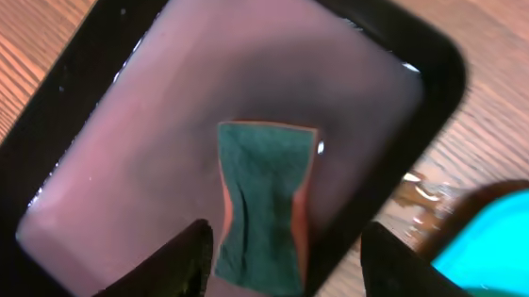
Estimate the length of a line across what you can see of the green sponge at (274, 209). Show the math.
True size ≈ 4.5 cm
Endpoints: (226, 206), (304, 212)
Apparent size = √((304 − 226)² + (212 − 206)²) = 78 px
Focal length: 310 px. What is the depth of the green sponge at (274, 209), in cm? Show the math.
Distance = focal length × true size ÷ apparent size = 310 × 4.5 ÷ 78 = 17.9 cm
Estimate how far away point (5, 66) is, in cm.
22.3
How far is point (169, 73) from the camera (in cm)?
20.4
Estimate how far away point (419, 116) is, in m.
0.181
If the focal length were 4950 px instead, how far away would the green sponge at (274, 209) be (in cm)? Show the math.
Distance = focal length × true size ÷ apparent size = 4950 × 4.5 ÷ 78 = 285.6 cm
